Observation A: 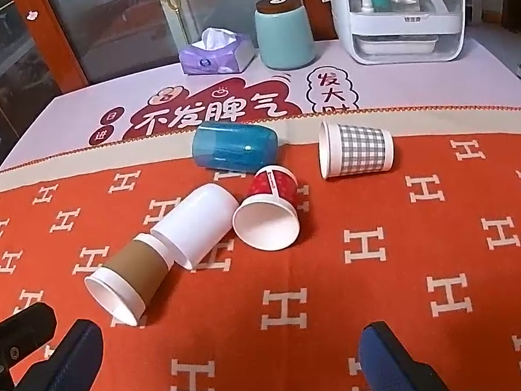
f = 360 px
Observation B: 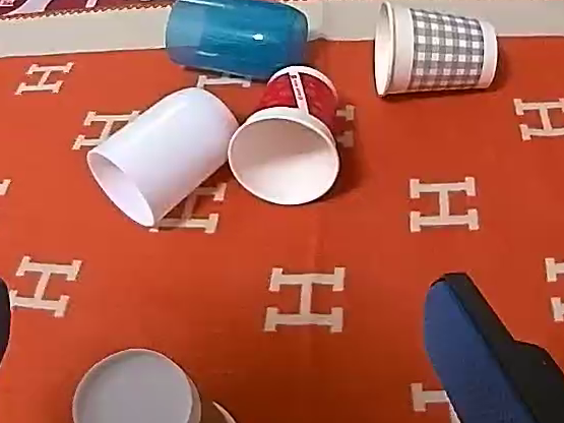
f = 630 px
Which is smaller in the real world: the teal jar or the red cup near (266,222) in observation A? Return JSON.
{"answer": "red cup"}
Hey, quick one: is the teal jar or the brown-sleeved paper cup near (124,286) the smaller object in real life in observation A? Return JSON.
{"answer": "brown-sleeved paper cup"}
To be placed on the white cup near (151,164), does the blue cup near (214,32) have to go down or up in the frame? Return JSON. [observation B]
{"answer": "down"}
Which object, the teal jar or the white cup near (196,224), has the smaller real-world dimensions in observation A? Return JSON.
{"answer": "white cup"}
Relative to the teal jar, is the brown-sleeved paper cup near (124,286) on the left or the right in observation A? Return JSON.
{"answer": "left"}
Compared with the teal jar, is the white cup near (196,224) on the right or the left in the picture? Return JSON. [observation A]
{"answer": "left"}
